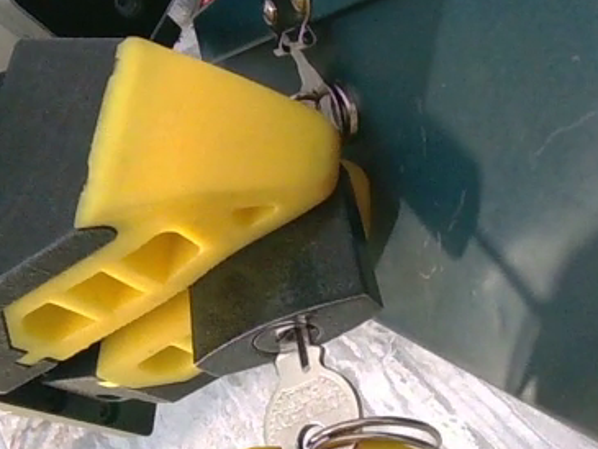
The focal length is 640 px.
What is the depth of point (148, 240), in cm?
8.7
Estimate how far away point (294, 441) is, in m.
0.085
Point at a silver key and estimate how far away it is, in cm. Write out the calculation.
Pixel: (313, 395)
Edge pixels: (270, 400), (360, 415)
Apparent size = √((360 − 270)² + (415 − 400)²) = 91 px
Real size ≈ 1.2 cm
Depth = focal length × real size ÷ apparent size = 640 × 1.2 ÷ 91 = 8.4 cm
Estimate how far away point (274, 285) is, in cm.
9.4
